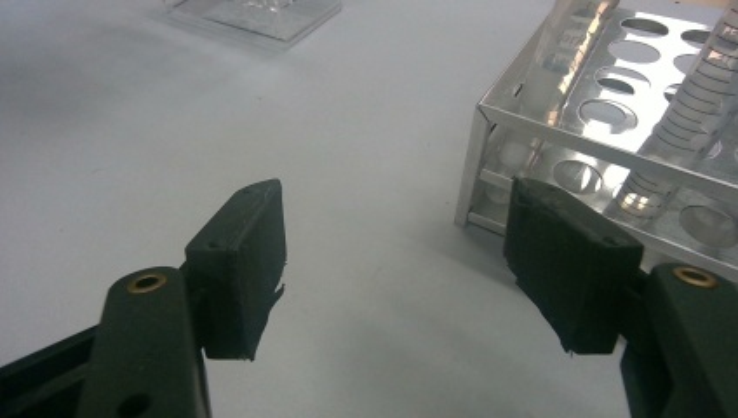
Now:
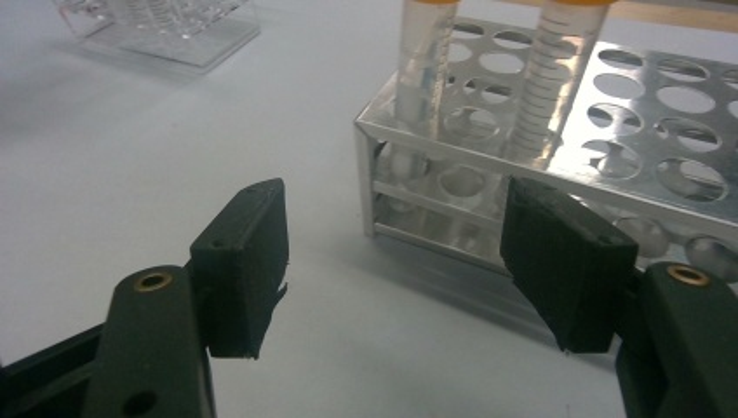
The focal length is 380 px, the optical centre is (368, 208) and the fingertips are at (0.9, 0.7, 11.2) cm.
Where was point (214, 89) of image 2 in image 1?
[299, 64]
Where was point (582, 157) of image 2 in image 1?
out of view
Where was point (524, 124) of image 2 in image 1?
[679, 119]
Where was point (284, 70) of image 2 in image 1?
[368, 49]
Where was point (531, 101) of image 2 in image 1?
[696, 95]
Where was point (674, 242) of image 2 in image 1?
out of view
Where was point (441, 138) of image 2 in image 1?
[568, 127]
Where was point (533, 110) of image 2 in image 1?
[697, 104]
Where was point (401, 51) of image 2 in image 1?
[539, 33]
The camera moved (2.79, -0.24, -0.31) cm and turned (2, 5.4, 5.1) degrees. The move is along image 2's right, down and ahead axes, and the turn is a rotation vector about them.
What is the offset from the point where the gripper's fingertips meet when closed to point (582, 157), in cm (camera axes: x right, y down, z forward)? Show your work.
Same point in image 1: out of view, so can't triangulate
Depth by eye: about 12.6 cm
Right of the camera = (x - centre x) * depth / focal length = (582 - 368) * 12.6 / 380 = 7.1 cm
Down from the camera = (y - centre y) * depth / focal length = (157 - 208) * 12.6 / 380 = -1.7 cm
From the fingertips = (right, down, depth) - fingertips = (7.1, -1.7, 12.6) - (0.9, 0.7, 11.2) = (6.2, -2.4, 1.4) cm
Between the fingers? no
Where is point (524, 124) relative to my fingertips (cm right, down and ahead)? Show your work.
Same point in image 1: (679, 119)
Lens distortion: small
Corrected for the turn = (679, 119) rotated by (-2, -5.4, -5.1) degrees = (614, 115)
Disparity in x = 614 - 524 = 90 px
Pixels from centre = 614 - 368 = 246 px
Depth = (focal length * move right - pixels from centre * move ahead) / disparity = (380 * 2.79 - 246 * (-0.31)) / 90 = (1060.2 - (-76.26)) / 90 = 1136.46 / 90 = 12.6 cm
Right of the camera = (x - centre x) * depth / focal length = (524 - 368) * 12.6 / 380 = 5.2 cm
Down from the camera = (y - centre y) * depth / focal length = (124 - 208) * 12.6 / 380 = -2.8 cm
From the fingertips = (right, down, depth) - fingertips = (5.2, -2.8, 12.6) - (0.9, 0.7, 11.2) = (4.3, -3.5, 1.4) cm
Between the fingers? no
